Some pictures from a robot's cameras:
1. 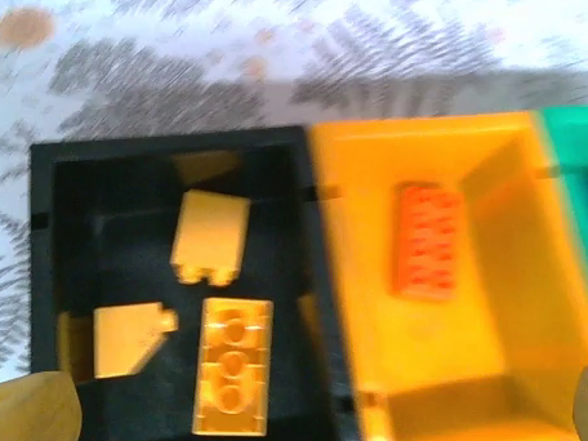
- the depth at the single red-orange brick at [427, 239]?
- 28.5 cm
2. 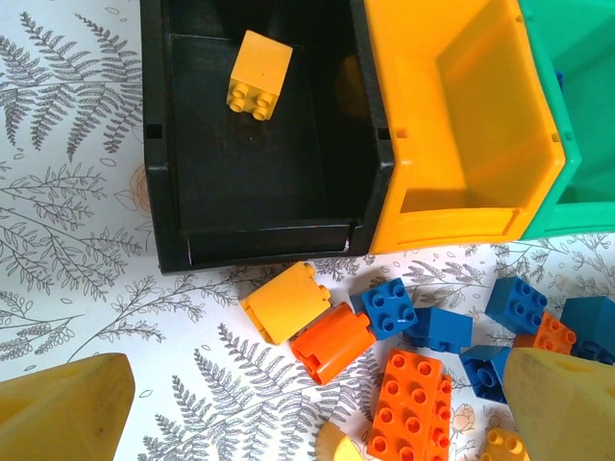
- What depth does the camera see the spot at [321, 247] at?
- 22.0 cm
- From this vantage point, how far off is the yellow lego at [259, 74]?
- 23.3 cm
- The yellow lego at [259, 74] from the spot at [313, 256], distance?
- 11.9 cm
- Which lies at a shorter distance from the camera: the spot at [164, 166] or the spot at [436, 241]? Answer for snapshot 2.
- the spot at [164, 166]
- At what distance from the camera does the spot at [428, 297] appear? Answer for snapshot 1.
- 27.9 cm
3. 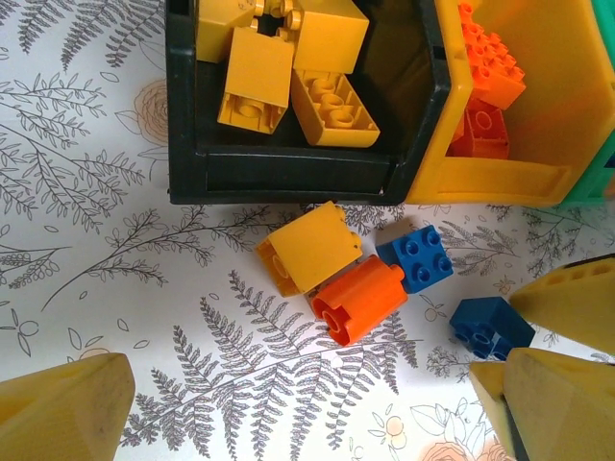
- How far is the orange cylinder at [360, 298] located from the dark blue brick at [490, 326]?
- 8.1 cm
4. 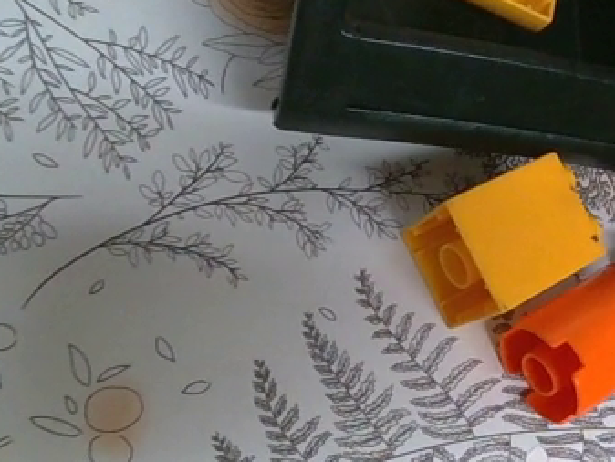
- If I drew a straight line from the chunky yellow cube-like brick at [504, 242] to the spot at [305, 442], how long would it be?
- 7.3 cm
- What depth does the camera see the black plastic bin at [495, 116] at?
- 18.4 cm
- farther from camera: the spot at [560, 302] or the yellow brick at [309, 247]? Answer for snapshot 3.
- the spot at [560, 302]
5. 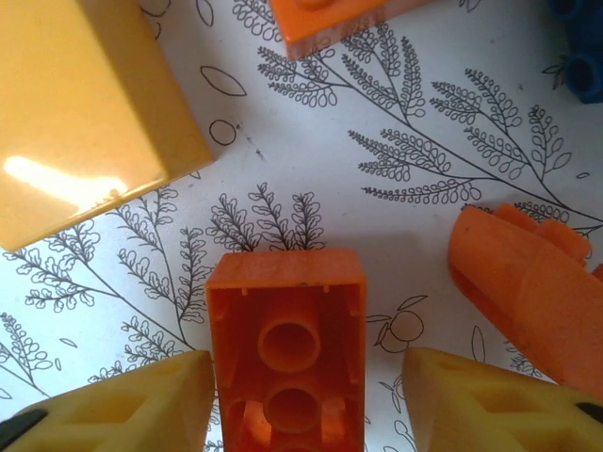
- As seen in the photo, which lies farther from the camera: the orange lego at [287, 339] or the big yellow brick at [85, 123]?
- the orange lego
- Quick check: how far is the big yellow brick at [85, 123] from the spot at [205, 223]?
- 4.0 cm
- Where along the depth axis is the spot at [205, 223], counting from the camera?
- 9.2 cm
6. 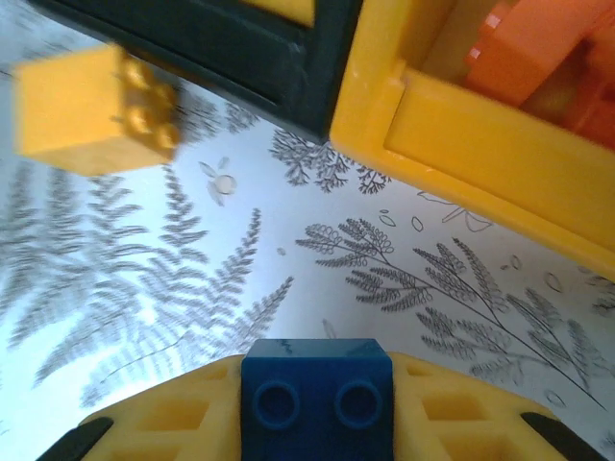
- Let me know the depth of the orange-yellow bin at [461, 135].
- 9.1 cm
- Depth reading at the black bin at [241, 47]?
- 10.5 cm
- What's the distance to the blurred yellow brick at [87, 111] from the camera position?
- 11.9 cm
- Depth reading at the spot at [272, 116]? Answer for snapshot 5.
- 8.5 cm
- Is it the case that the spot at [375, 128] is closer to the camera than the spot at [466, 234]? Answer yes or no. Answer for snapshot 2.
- yes
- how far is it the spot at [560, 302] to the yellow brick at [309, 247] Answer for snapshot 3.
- 14.8 cm
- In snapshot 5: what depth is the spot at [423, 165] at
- 8.8 cm
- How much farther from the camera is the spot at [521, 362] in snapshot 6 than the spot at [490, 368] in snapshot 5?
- 4.5 cm
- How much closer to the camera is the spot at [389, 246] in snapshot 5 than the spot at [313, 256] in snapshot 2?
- 12.6 cm
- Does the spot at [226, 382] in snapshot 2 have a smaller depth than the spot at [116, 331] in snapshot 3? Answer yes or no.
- no
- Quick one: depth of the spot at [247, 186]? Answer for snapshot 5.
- 8.9 cm
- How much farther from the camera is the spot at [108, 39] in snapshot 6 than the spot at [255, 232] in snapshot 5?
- 3.4 cm
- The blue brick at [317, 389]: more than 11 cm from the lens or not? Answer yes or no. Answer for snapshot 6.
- no
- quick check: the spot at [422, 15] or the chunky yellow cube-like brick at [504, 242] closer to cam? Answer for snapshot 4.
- the chunky yellow cube-like brick at [504, 242]
